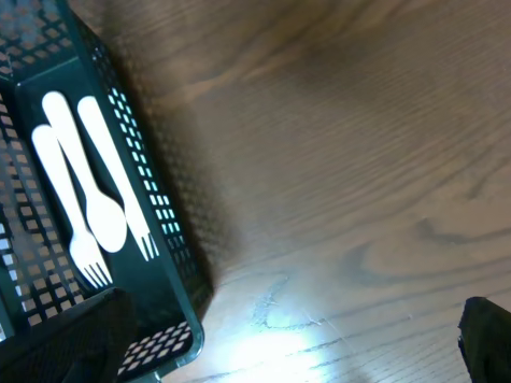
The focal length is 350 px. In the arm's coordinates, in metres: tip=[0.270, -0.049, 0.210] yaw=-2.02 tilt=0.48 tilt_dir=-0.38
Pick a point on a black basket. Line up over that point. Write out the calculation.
Black basket: at (29, 52)
Going straight down, the gripper lands at: (304, 242)
Error right in the image ≈ -0.239 m
Error up in the image ≈ 0.164 m
Image right, in the arm's axes = (cos(yaw), sin(yaw)) = (cos(-2.02), sin(-2.02)) = (-0.434, -0.901)
Image up, in the arm's axes = (-sin(yaw), cos(yaw)) = (0.901, -0.434)
Move = error right × image right + error up × image up = -0.239 × (-0.434, -0.901) + 0.164 × (0.901, -0.434) = (0.251, 0.144) m
New position = tip + move = (0.270, -0.049) + (0.251, 0.144) = (0.521, 0.095) m
Distance to move = √(0.251² + 0.144²) = 0.289 m
Already lined up (within 0.02 m)? 0.289 ≥ 0.02, so no
